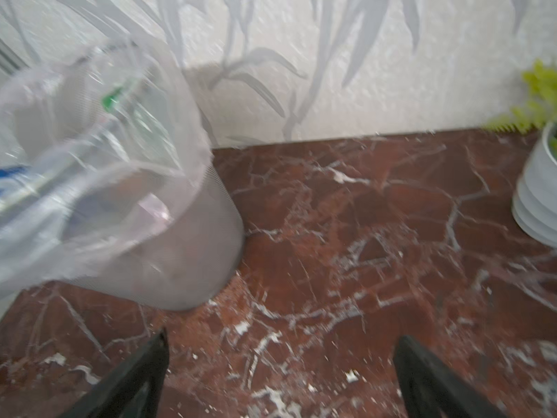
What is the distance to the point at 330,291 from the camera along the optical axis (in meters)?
0.338

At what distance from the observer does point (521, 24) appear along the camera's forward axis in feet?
1.062

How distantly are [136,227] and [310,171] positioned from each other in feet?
1.089

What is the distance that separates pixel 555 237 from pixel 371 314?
0.751 feet

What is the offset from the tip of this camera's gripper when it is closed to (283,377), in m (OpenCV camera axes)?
(0.007, 0.150, 0.204)

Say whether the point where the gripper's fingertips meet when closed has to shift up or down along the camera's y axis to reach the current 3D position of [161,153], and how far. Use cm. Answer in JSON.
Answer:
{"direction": "up", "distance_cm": 9.2}

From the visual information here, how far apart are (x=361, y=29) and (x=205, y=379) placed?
1.753 feet

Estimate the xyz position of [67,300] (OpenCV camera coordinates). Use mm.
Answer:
(-419, 170, 463)

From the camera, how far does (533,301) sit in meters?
0.272

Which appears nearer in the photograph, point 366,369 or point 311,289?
point 366,369

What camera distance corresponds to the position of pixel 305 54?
41.3 centimetres

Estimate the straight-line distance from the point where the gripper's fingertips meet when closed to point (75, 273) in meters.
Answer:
0.179

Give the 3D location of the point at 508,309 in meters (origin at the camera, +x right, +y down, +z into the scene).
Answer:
(0.268, 0.109, 0.274)

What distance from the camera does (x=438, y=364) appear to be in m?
0.073

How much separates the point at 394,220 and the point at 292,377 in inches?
10.05

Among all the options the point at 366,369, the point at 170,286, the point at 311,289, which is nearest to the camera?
the point at 366,369

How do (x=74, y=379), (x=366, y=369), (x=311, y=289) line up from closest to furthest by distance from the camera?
(x=366, y=369), (x=311, y=289), (x=74, y=379)

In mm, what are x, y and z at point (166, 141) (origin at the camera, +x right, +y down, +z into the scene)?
(-91, -51, 191)

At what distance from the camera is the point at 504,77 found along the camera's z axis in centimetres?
37.4

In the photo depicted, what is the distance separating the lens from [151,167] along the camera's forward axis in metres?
0.179

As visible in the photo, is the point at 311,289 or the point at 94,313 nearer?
the point at 311,289

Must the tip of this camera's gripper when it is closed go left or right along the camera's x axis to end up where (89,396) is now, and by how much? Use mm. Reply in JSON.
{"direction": "left", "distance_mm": 50}

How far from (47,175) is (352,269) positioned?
33.8cm

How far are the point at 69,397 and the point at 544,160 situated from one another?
68.8 cm

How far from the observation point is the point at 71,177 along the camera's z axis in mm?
154

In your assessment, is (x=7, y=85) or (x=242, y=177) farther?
(x=242, y=177)

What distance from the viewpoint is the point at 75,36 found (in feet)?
1.561
